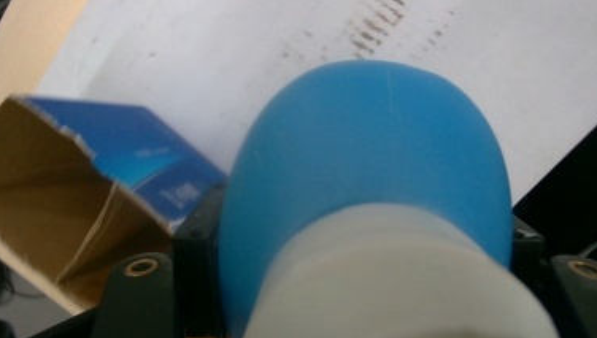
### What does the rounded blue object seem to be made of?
It seems to be made of smooth plastic.

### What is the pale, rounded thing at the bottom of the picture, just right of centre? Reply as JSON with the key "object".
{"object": "white cap-like cylinder"}

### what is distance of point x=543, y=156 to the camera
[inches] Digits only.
14.0

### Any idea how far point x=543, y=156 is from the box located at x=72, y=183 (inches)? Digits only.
19.4

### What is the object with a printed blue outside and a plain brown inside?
an open cardboard box

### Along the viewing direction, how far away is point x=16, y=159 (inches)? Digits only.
11.3

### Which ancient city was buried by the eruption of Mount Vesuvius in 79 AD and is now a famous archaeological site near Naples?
The city was Pompeii.

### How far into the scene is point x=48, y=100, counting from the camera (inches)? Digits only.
10.8

